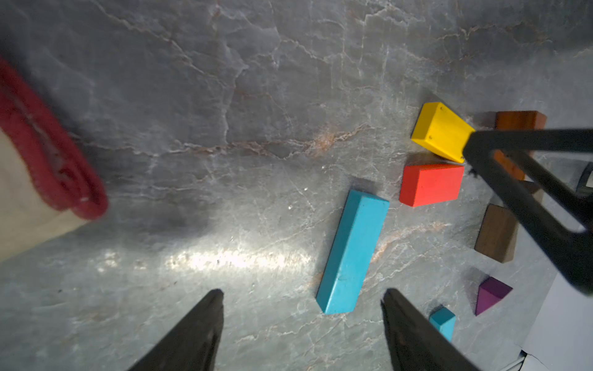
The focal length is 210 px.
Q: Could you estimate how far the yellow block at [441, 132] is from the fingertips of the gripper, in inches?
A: 6.2 inches
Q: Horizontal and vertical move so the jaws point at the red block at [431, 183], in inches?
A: right: 4.3 inches, up: 0.4 inches
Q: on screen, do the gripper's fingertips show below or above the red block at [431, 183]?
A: below
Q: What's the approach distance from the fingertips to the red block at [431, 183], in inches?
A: 3.6 inches
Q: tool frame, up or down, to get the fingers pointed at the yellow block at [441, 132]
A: up
